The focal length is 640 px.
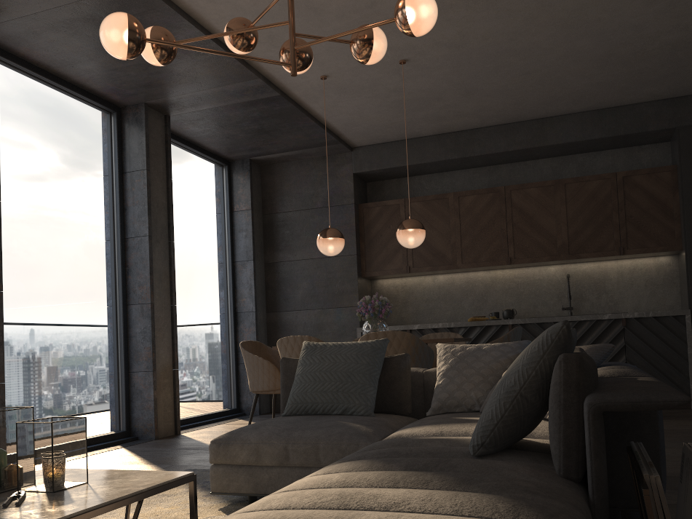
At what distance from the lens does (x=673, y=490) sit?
2.88 m

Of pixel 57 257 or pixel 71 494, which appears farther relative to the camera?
pixel 57 257

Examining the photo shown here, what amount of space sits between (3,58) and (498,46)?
3.72 metres

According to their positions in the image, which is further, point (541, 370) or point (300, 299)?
point (300, 299)

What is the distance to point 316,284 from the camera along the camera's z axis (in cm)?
760

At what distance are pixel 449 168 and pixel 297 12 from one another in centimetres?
339

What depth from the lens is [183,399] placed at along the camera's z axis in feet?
21.2

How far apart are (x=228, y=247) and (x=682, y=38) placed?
4.96m

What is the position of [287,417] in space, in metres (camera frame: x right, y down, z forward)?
(-0.31, 0.83, 3.31)

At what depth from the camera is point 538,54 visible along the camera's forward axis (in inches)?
213

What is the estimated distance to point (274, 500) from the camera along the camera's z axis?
4.97 feet

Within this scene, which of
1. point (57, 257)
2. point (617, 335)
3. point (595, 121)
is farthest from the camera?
point (595, 121)

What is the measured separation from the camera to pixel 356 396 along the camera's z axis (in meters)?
3.27

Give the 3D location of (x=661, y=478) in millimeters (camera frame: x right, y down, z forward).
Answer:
(1180, 815, 2317)

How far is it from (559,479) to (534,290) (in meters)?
5.71

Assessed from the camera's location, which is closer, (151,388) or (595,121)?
(151,388)

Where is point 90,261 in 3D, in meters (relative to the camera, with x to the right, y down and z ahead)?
(-2.16, 0.02, 5.48)

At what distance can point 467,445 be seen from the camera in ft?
7.08

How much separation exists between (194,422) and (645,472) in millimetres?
5543

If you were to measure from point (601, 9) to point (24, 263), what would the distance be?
15.0ft

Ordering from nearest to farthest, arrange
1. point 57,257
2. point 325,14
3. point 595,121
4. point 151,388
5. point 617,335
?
point 325,14
point 57,257
point 151,388
point 617,335
point 595,121

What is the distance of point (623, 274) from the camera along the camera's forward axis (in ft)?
22.6

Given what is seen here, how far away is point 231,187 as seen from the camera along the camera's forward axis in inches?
305
